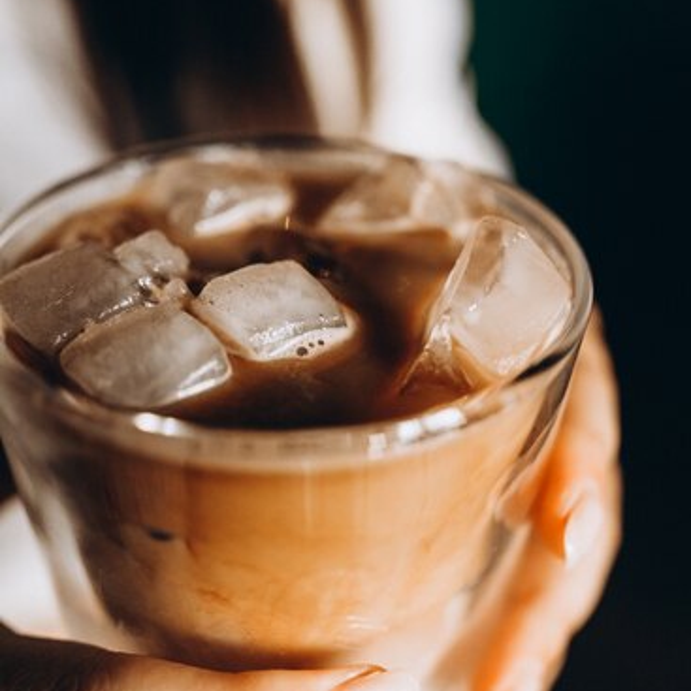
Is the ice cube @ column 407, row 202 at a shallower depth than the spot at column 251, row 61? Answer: Yes.
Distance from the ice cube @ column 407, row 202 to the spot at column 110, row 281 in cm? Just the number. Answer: 5.3
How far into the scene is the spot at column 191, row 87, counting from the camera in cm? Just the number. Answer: 34.5
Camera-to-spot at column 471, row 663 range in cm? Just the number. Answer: 27.0
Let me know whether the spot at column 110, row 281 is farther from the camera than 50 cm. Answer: No.
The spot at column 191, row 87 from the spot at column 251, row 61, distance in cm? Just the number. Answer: 1.5
